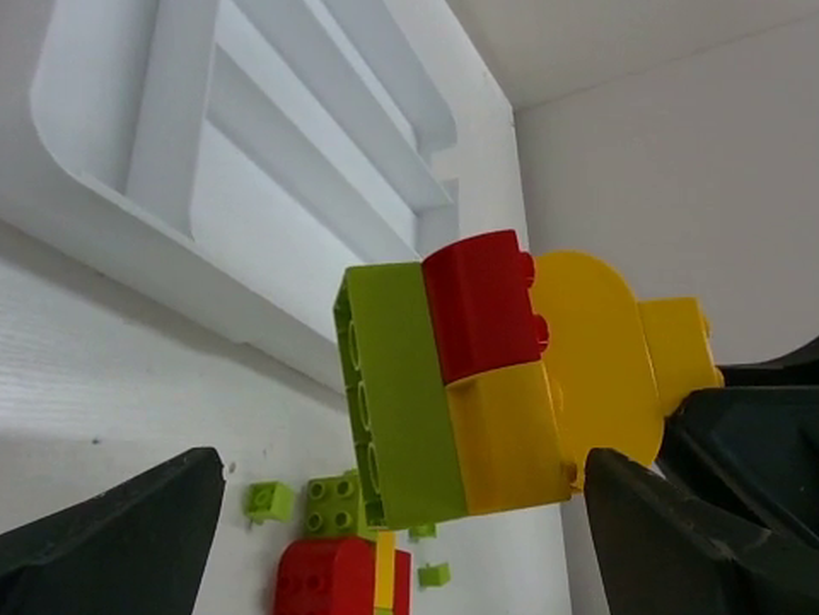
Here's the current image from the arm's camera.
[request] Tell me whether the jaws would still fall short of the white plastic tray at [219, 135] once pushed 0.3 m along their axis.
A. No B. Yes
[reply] A. No
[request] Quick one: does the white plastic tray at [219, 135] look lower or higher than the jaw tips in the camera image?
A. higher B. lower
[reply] A. higher
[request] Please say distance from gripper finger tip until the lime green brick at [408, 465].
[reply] 0.004 m
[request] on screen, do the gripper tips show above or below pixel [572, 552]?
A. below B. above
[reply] B. above
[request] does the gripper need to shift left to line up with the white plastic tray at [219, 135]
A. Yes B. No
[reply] A. Yes
